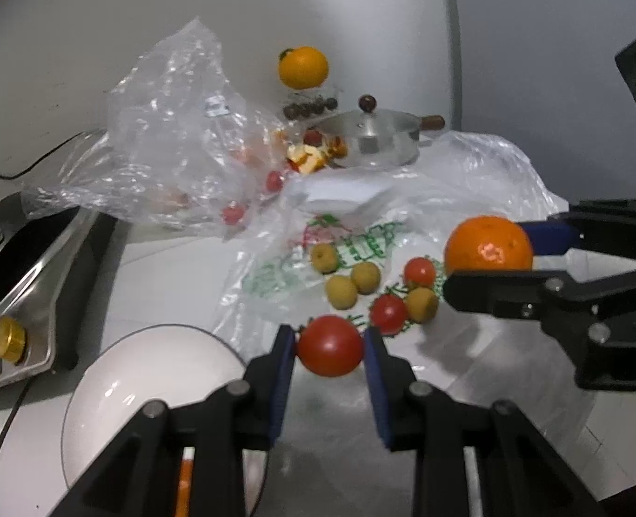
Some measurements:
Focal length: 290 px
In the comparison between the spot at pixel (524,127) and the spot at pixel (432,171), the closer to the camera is the spot at pixel (432,171).
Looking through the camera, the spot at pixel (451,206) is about 9.7 inches away.
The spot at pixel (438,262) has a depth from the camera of 9.7 inches.
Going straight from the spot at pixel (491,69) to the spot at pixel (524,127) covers 5.6 inches.
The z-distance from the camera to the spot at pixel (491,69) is 16.2 inches.
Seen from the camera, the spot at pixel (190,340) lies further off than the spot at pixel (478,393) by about 1.4 inches.
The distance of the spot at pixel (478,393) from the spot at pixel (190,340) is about 7.9 inches.
